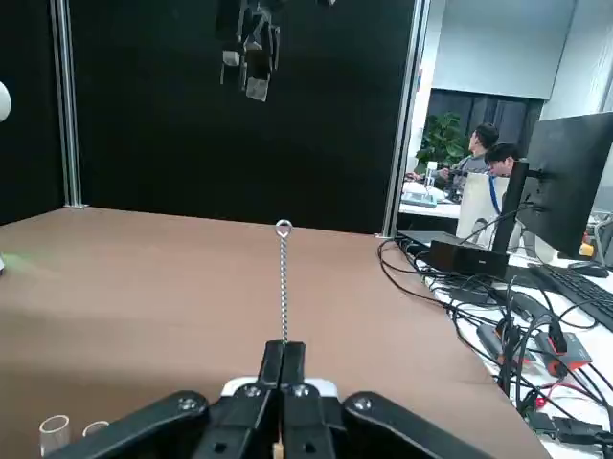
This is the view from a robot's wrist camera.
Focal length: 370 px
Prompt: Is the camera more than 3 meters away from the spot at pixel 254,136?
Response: No.

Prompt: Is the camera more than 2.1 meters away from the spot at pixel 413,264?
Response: No.

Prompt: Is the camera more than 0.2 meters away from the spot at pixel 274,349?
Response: No.

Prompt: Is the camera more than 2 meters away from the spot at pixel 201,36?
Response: No.

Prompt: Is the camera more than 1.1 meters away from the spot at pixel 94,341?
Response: No.

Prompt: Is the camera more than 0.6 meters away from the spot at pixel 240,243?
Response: Yes.

